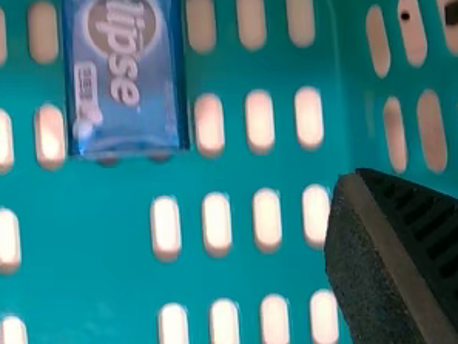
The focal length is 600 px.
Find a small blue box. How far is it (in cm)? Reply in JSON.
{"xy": [119, 23], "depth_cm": 19.1}
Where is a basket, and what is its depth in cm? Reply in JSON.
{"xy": [96, 340], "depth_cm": 21.1}
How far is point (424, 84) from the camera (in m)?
0.17
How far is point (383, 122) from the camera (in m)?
0.20
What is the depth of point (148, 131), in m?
0.19
